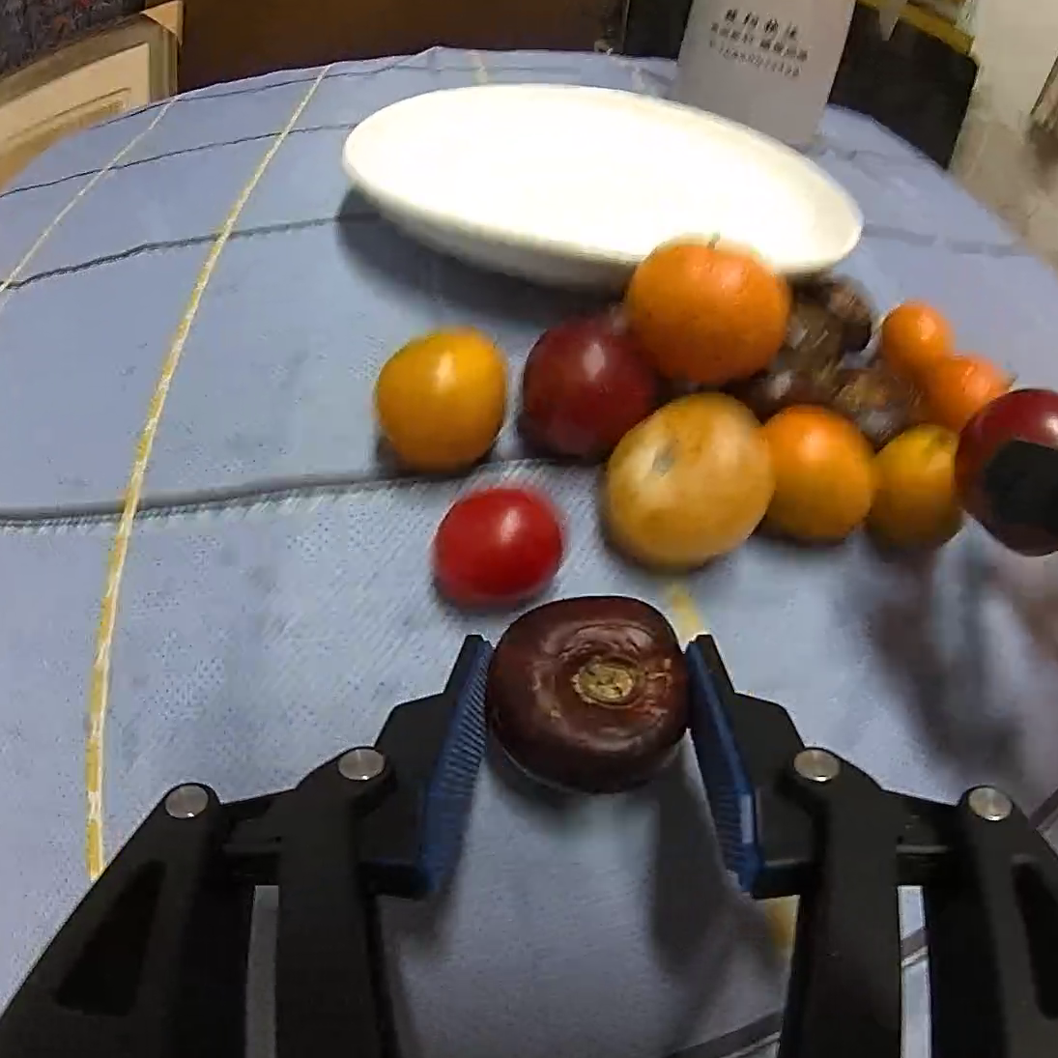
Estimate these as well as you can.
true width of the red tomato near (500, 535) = 3cm
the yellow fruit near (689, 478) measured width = 5cm
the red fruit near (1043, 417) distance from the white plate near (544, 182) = 27cm
